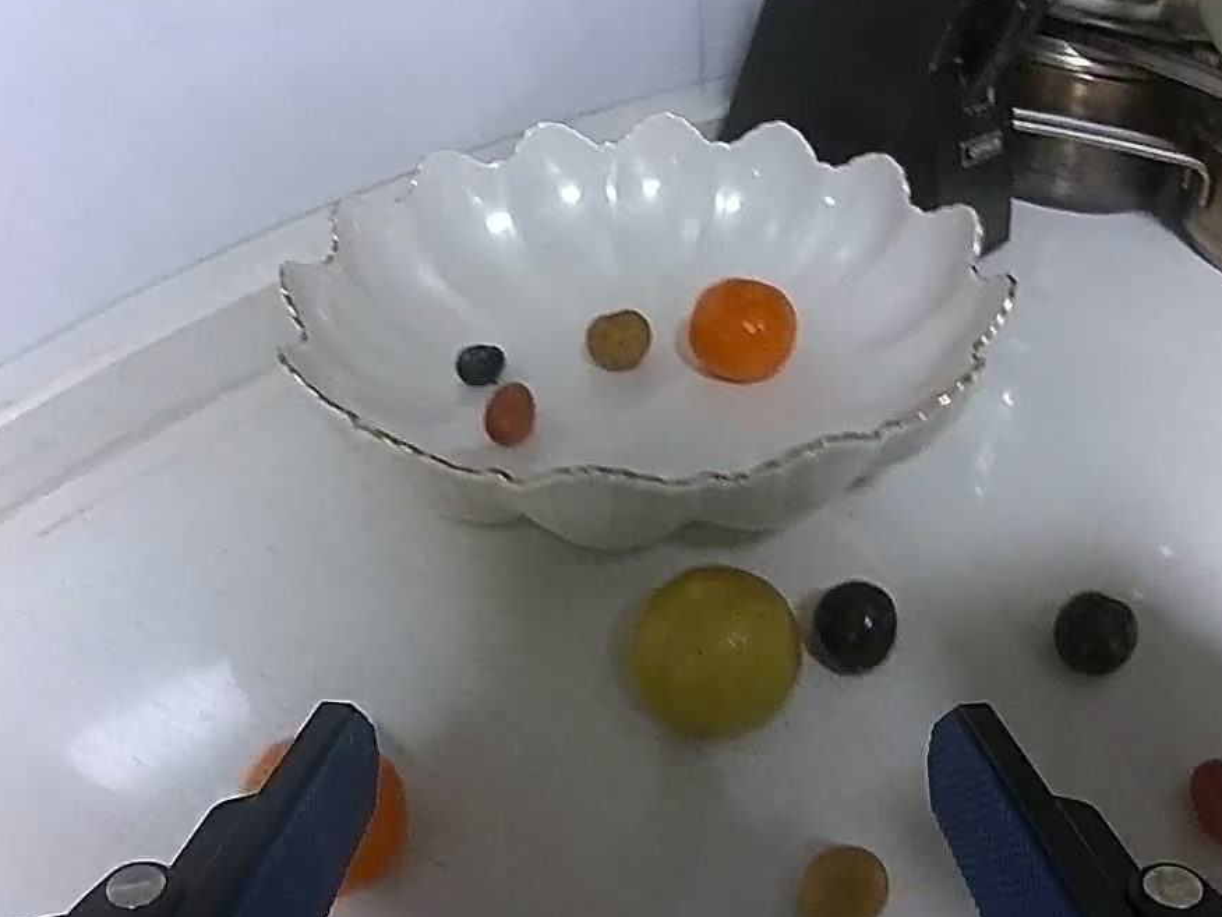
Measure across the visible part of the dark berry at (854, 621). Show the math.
Actual span ≈ 2.8 cm
Endpoints: (854, 581), (854, 673)
Apparent span = 673 - 581 = 92 px
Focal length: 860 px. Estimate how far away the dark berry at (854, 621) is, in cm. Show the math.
Distance = focal length * actual span / apparent span = 860 * 2.8 / 92 = 26.2 cm
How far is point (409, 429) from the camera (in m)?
0.314
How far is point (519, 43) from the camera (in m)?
0.406
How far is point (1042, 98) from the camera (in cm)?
45.6
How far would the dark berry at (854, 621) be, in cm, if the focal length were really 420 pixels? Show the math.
Distance = focal length * actual span / apparent span = 420 * 2.8 / 92 = 12.8 cm
